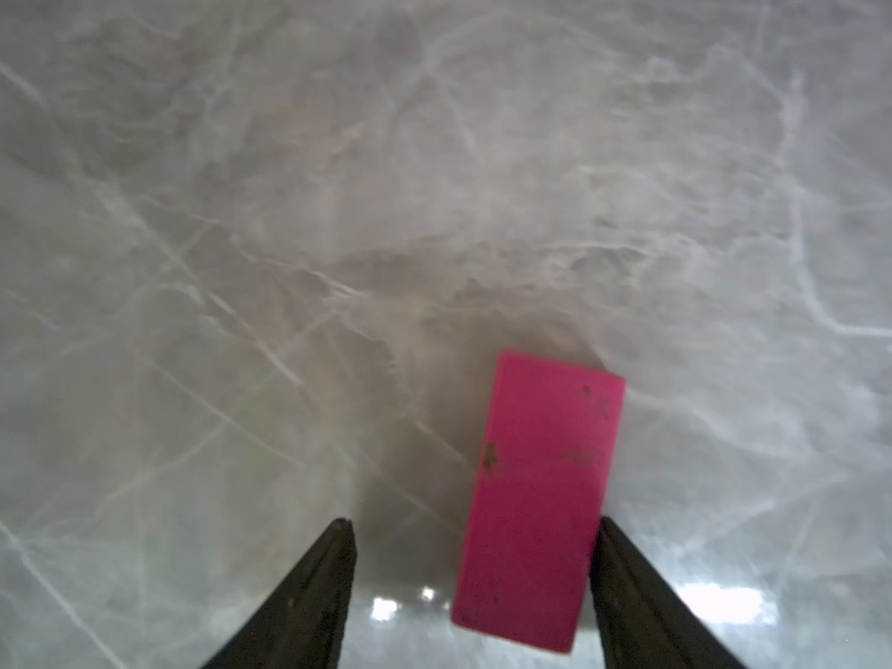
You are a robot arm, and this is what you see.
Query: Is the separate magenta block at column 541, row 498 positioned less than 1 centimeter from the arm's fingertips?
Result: No
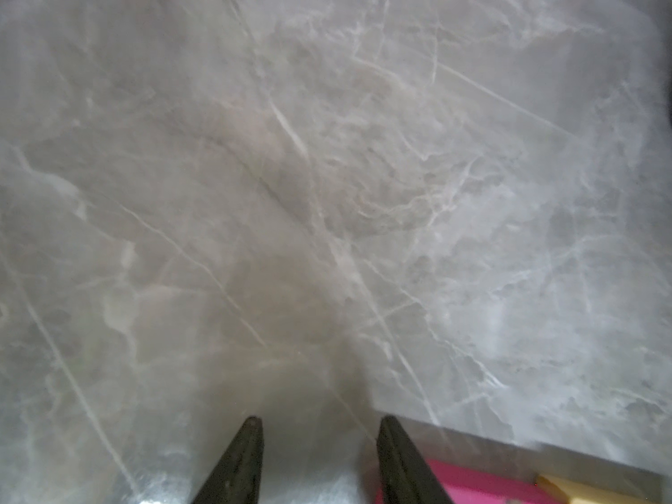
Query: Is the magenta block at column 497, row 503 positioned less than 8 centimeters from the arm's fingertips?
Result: Yes
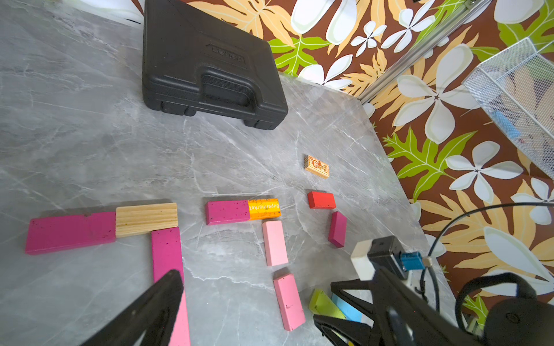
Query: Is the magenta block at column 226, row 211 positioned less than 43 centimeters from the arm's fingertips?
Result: Yes
